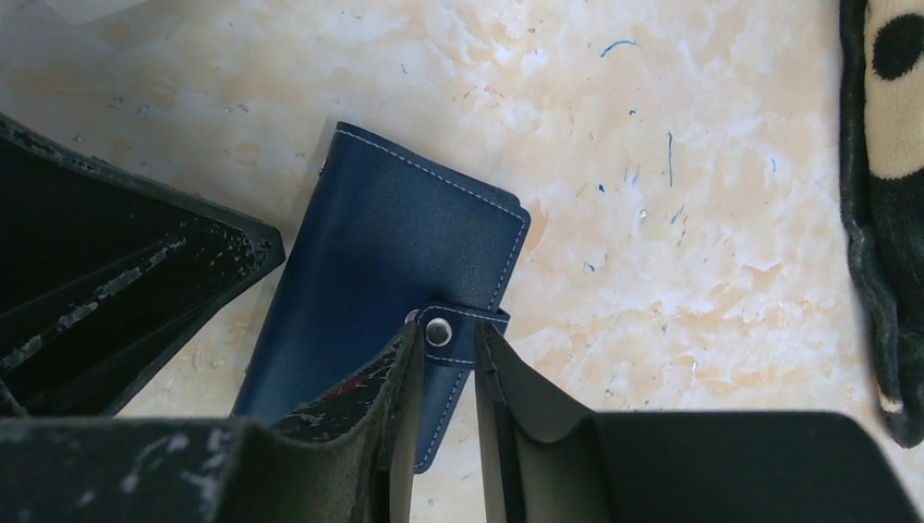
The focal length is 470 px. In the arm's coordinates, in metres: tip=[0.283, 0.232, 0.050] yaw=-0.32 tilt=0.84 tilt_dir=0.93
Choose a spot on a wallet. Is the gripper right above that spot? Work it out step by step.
Wallet: pixel (412, 233)
Spot straight below the gripper: (436, 320)
Offset right in the picture: about -0.008 m
Offset up in the picture: about 0.029 m
Picture right, in the arm's axes = (cos(yaw), sin(yaw)) = (cos(-0.32), sin(-0.32)) = (0.949, -0.315)
Picture up, in the arm's axes = (-sin(yaw), cos(yaw)) = (0.315, 0.949)
Move = offset right * picture right + offset up * picture up = -0.008 * (0.949, -0.315) + 0.029 * (0.315, 0.949) = (0.002, 0.030) m
Goal = tip + move = (0.283, 0.232) + (0.002, 0.030) = (0.285, 0.262) m
Length of the move = sqrt(0.002^2 + 0.030^2) = 0.030 m
Lined up (within 0.02 m)? 0.030 >= 0.02, so no
